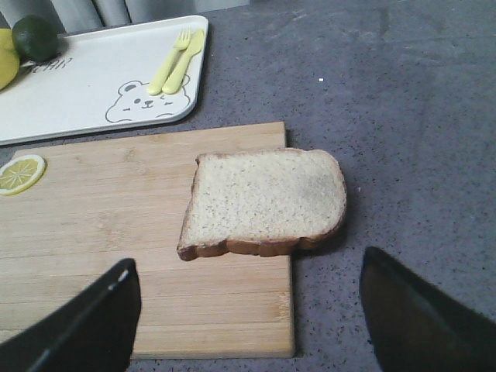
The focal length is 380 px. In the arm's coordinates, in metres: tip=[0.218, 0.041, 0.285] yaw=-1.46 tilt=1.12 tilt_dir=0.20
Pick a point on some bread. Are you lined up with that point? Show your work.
Bread: pixel (263, 202)
Going straight down, the gripper lands: below the image
Error right in the image ~ -0.019 m
Error up in the image ~ 0.149 m
Image right, in the arm's axes = (cos(yaw), sin(yaw)) = (cos(-1.46), sin(-1.46)) = (0.111, -0.994)
Image up, in the arm's axes = (-sin(yaw), cos(yaw)) = (0.994, 0.111)
Move = error right * image right + error up * image up = -0.019 * (0.111, -0.994) + 0.149 * (0.994, 0.111) = (0.146, 0.035) m
Target = tip + move = (0.218, 0.041) + (0.146, 0.035) = (0.364, 0.076) m
Distance to move = sqrt(0.146**2 + 0.035**2) = 0.150 m
Lined up (within 0.02 m)? 0.150 >= 0.02, so no
